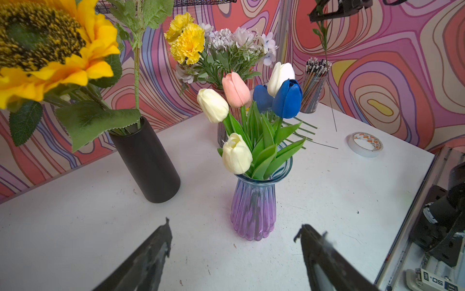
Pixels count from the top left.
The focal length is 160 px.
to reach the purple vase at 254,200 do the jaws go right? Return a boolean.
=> true
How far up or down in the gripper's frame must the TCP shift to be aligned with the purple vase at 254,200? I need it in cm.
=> 12.0 down
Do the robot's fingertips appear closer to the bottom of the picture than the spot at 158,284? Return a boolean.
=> false
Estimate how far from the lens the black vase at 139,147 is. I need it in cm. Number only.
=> 32.2
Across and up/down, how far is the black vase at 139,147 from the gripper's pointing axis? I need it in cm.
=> 18.6 to the left and 6.4 down
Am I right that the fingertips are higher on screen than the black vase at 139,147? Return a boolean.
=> false
